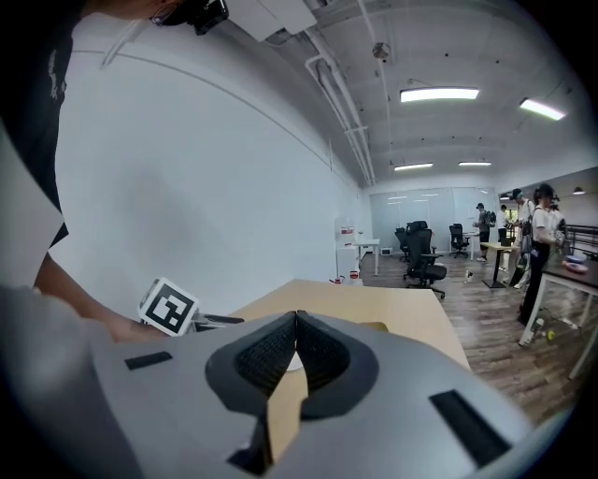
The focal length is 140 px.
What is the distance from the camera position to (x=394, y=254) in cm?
420.1

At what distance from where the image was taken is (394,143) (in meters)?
3.06

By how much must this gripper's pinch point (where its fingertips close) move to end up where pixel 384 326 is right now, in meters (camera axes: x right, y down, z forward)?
(0.301, 0.249, 0.292)

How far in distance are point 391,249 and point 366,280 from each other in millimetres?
2521

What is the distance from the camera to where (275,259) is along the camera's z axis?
956 millimetres

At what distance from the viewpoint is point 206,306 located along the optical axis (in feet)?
1.75

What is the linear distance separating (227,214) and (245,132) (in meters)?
0.54

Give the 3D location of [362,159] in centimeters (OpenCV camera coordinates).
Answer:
(133.3, -168.3, 262.3)

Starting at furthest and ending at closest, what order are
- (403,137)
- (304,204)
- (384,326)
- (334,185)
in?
(403,137) > (334,185) > (304,204) > (384,326)

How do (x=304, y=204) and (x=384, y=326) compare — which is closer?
(x=384, y=326)

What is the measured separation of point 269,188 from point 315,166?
88.4 cm

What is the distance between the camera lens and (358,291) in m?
0.80

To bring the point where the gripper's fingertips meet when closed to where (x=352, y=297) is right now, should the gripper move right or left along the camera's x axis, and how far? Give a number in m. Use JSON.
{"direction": "right", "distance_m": 0.311}

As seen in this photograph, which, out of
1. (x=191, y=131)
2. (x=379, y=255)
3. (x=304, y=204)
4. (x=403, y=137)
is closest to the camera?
(x=191, y=131)

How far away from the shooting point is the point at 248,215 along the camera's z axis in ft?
2.52

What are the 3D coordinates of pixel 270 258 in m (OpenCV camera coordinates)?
(-0.191, 0.132, 0.918)

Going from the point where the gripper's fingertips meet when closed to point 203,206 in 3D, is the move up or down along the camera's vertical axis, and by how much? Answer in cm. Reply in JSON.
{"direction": "up", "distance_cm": 19.7}

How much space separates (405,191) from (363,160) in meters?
2.35

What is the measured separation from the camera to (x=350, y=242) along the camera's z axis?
1931mm

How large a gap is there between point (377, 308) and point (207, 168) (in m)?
1.05

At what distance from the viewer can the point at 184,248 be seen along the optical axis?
47.8cm

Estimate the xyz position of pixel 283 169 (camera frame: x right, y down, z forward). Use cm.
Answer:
(-12.4, -54.5, 104.7)

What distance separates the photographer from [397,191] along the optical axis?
3.95 meters

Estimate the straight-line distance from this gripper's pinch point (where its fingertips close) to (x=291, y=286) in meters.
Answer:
0.92

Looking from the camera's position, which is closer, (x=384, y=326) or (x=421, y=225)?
(x=384, y=326)

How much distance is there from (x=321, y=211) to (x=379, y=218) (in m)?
3.72

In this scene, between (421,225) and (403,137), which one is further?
(403,137)
